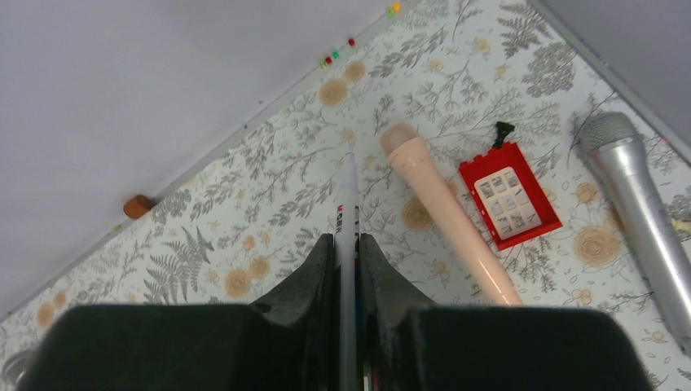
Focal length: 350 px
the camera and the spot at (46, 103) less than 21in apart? Yep.
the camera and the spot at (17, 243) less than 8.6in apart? Nope.
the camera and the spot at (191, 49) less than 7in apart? Nope.
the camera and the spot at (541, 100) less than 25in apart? Yep.
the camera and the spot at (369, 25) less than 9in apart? Nope.
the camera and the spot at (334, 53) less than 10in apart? Nope.
